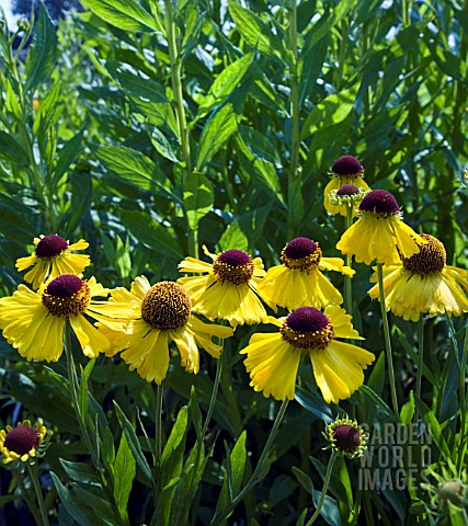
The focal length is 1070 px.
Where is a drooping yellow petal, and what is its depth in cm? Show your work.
Location: (273, 366)
Edge pixels: (262, 334), (284, 399)
Size in pixels = √((284 - 262)² + (399 - 334)²) = 69 px
True size ≈ 2.6 cm
Depth = focal length · true size / size in pixels = 1070 · 2.6 / 69 = 40.3 cm
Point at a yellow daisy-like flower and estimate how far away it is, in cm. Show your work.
Location: (311, 344)
Edge pixels: (244, 361), (373, 354)
Size in pixels = √((373 - 244)² + (361 - 354)²) = 129 px
True size ≈ 4.8 cm
Depth = focal length · true size / size in pixels = 1070 · 4.8 / 129 = 39.8 cm
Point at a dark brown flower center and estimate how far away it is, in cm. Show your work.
Location: (307, 329)
Edge pixels: (282, 326), (332, 331)
Size in pixels = √((332 - 282)² + (331 - 326)²) = 50 px
True size ≈ 1.9 cm
Depth = focal length · true size / size in pixels = 1070 · 1.9 / 50 = 40.7 cm
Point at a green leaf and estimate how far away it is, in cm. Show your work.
Location: (124, 475)
Edge pixels: (122, 515), (124, 433)
Size in pixels = √((124 - 122)² + (515 - 433)²) = 82 px
True size ≈ 3.4 cm
Depth = focal length · true size / size in pixels = 1070 · 3.4 / 82 = 44.4 cm
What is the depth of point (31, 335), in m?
0.418
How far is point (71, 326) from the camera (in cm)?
42.3
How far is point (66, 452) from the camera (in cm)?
59.5
